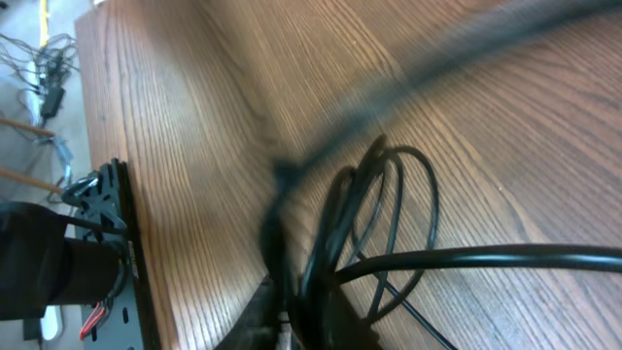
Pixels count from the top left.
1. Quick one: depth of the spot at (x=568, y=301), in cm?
~23.6 cm
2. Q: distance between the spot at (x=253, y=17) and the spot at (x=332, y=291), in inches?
~18.5 in
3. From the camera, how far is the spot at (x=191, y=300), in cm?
~33.3 cm
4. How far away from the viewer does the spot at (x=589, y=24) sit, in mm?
~306 mm
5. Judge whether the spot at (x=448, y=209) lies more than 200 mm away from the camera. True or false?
true
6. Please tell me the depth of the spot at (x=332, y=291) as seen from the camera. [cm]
~7.9 cm
